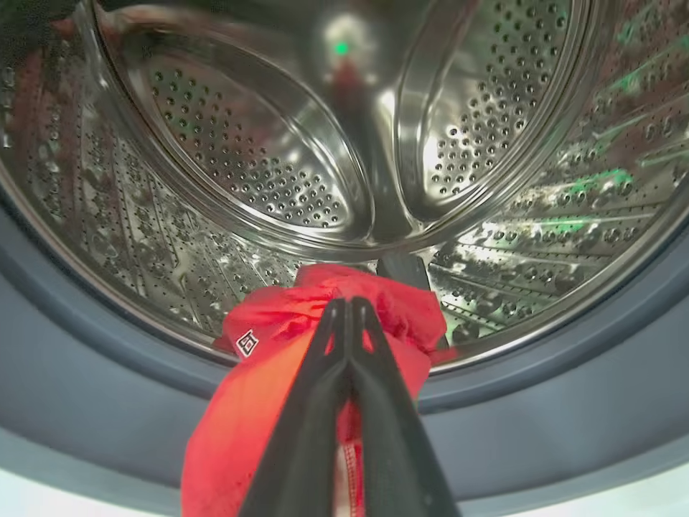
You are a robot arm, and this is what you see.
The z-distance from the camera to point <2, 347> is 13.8 cm.
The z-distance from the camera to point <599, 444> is 14.4 cm.
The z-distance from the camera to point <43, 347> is 15.6 cm.
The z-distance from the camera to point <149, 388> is 18.9 cm.
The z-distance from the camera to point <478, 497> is 16.4 cm.
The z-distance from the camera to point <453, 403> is 20.2 cm.
